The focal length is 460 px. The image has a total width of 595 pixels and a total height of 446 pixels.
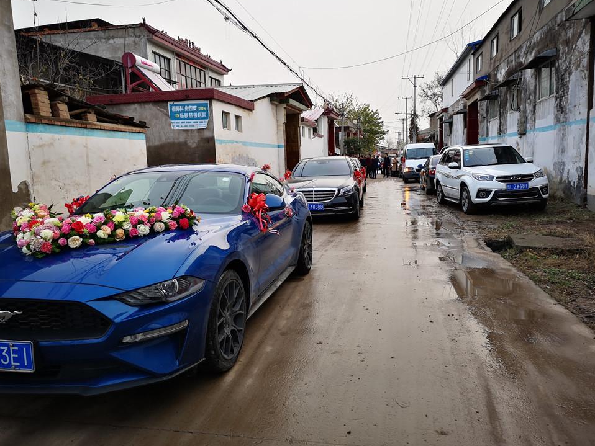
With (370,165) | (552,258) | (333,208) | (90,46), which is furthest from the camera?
(370,165)

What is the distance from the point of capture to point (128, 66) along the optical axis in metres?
18.0

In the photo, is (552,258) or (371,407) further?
(552,258)

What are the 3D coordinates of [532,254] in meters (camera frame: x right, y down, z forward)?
(3.51, 0.47, 6.78)

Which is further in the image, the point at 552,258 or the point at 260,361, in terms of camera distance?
the point at 552,258

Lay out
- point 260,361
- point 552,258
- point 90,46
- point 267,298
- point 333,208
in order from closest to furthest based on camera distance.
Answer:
point 260,361 < point 267,298 < point 552,258 < point 333,208 < point 90,46

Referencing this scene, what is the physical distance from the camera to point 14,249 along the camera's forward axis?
3.20 metres

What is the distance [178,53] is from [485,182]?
18384 millimetres

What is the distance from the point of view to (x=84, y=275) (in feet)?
9.03

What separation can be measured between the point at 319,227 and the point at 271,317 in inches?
243

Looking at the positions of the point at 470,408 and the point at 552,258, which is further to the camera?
the point at 552,258

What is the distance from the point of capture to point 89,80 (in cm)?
1726

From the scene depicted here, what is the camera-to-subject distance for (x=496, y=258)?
699cm

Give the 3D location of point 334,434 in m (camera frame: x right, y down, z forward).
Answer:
(0.22, 1.23, 2.64)

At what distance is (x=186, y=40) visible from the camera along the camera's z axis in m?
25.7

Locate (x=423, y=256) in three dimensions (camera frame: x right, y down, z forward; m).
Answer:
(1.99, 0.53, 7.19)

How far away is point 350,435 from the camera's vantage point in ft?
8.63

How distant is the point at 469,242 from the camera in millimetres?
8252

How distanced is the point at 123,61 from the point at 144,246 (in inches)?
678

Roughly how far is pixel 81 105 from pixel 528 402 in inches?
373

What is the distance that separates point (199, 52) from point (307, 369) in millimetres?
24975

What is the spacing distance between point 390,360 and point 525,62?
16.5 metres

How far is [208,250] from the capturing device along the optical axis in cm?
325
